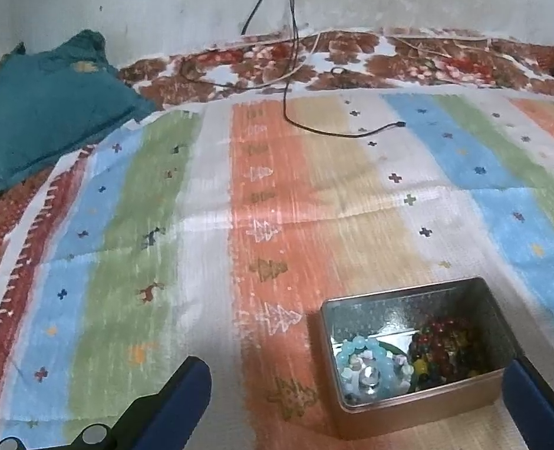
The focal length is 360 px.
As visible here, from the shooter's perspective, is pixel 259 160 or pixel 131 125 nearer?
pixel 259 160

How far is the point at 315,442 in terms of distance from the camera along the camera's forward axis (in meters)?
0.23

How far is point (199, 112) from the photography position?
72.2cm

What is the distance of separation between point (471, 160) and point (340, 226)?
267mm

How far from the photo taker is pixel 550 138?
0.57 m

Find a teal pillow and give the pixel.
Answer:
(55, 108)

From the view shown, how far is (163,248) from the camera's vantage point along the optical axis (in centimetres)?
42.0

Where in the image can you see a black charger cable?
(339, 134)

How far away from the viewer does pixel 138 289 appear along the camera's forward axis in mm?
380

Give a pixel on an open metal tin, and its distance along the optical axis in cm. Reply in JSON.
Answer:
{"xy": [491, 311], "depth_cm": 24.5}

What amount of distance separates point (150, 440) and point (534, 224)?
1.589 feet

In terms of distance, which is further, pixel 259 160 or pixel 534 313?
pixel 259 160

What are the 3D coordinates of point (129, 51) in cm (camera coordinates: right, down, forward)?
(-48.5, -53.9, 97.8)

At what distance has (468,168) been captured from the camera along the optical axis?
1.613 ft

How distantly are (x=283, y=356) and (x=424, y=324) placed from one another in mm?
128

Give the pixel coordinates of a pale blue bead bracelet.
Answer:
(379, 360)

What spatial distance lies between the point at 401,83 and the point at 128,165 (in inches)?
24.65

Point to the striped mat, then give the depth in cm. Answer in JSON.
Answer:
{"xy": [291, 202], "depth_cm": 46.6}

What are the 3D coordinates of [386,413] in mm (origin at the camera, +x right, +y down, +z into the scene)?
(67, 122, 204)

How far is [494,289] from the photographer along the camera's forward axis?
0.32 meters

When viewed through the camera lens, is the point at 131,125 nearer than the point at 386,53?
Yes

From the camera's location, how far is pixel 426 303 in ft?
0.91
